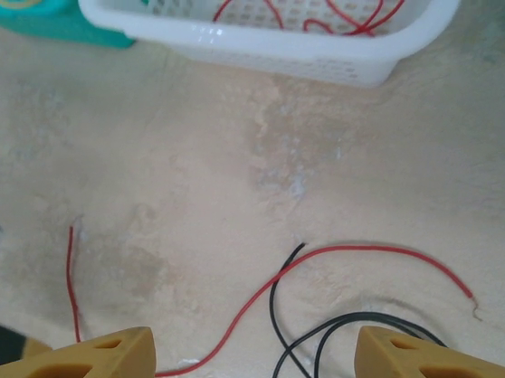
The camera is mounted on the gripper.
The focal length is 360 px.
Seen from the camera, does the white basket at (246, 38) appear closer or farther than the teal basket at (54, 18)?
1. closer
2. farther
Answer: 1
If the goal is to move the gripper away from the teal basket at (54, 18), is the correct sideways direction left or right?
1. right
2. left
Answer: 1
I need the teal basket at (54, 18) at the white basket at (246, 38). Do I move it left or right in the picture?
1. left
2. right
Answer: 2
